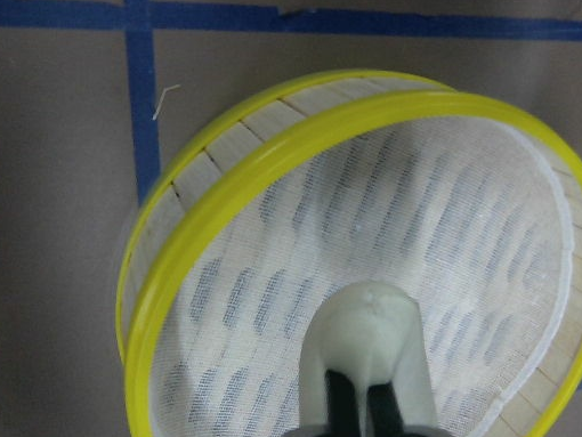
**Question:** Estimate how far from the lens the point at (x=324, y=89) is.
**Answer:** About 21cm.

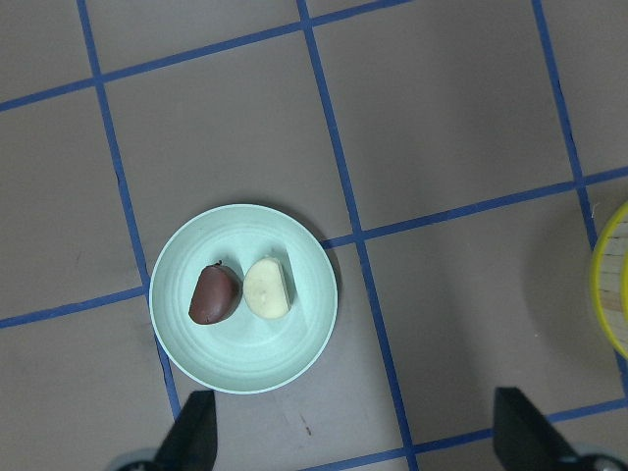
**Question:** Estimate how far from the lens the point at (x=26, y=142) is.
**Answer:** About 52cm.

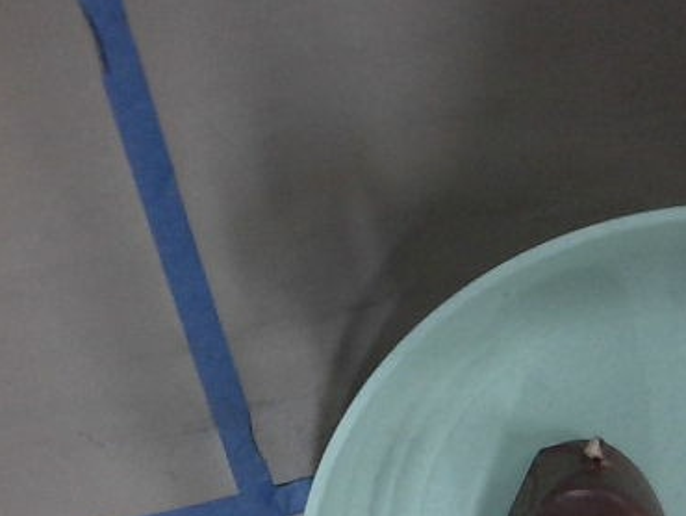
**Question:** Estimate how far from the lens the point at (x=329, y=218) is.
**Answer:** About 22cm.

